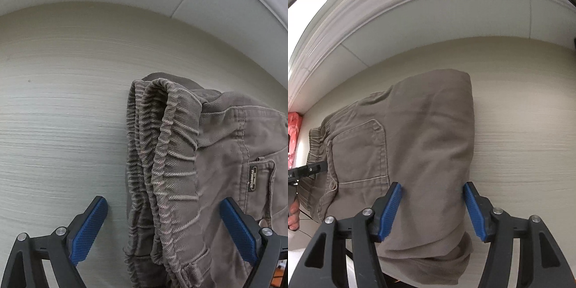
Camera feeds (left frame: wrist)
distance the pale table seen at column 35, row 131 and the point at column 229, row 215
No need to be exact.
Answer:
Around 19 centimeters, point to point.
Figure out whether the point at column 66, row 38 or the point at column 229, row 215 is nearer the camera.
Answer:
The point at column 229, row 215 is closer.
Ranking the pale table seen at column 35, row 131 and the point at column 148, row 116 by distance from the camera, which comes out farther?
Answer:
I think the pale table seen at column 35, row 131.
